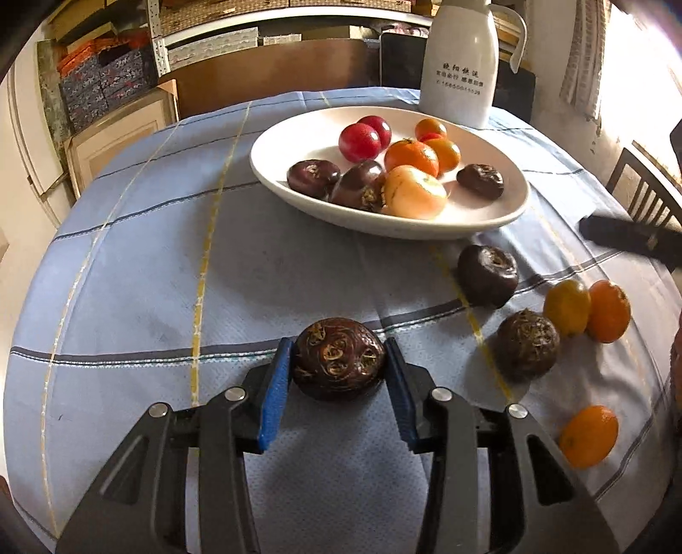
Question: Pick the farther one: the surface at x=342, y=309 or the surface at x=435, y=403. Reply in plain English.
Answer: Given the surface at x=342, y=309 and the surface at x=435, y=403, the farther one from the lens is the surface at x=342, y=309.

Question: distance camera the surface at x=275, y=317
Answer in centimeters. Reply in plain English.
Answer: The depth at the surface at x=275, y=317 is 14.2 centimeters.

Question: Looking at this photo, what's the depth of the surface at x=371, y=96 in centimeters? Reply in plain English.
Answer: The camera is separated from the surface at x=371, y=96 by 45.1 centimeters.

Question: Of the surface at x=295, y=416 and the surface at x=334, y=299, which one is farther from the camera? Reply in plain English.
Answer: Measured from the camera, the farther of the surface at x=334, y=299 and the surface at x=295, y=416 is the surface at x=334, y=299.

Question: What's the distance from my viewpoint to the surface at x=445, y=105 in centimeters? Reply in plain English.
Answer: The surface at x=445, y=105 has a depth from the camera of 35.0 centimeters.

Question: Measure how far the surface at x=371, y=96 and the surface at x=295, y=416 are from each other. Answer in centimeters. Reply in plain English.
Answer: The direct distance between the surface at x=371, y=96 and the surface at x=295, y=416 works out to 57.2 centimeters.

